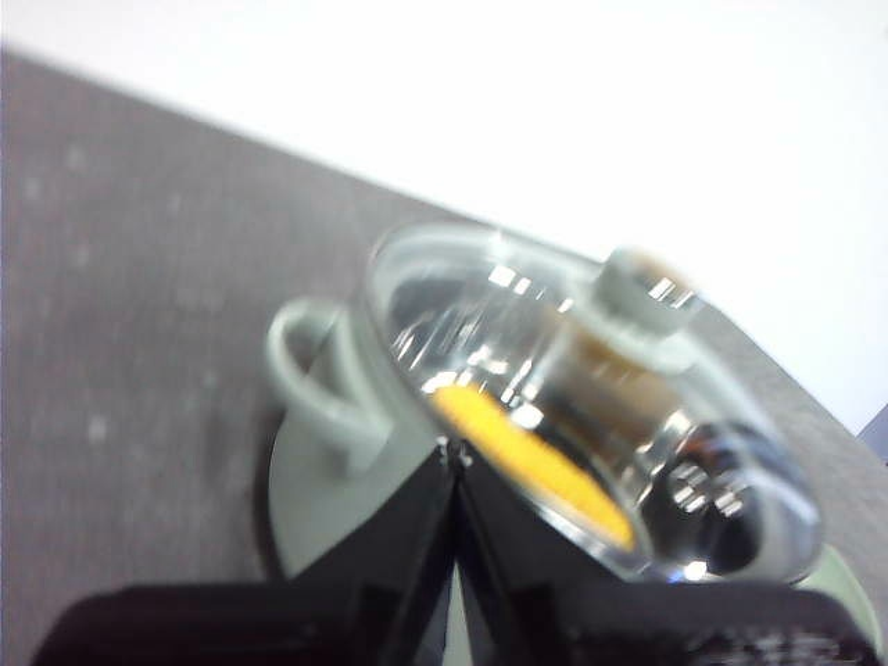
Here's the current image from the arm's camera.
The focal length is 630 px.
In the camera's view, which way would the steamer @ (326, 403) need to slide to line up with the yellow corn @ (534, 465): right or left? right
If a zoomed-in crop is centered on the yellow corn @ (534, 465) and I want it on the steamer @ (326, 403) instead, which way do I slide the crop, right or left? left
